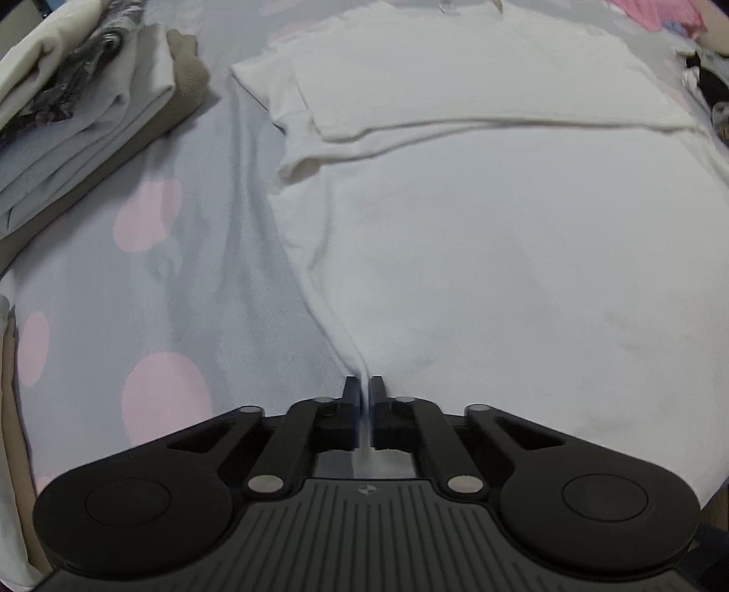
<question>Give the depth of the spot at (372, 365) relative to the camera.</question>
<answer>6.8 in</answer>
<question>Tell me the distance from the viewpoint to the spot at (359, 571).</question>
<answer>1.6 in</answer>
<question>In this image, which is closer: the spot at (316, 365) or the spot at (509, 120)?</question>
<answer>the spot at (316, 365)</answer>
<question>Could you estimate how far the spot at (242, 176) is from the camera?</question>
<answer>8.7 in</answer>
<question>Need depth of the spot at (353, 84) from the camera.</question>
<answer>9.9 in</answer>
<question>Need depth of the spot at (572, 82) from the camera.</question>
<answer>9.9 in</answer>
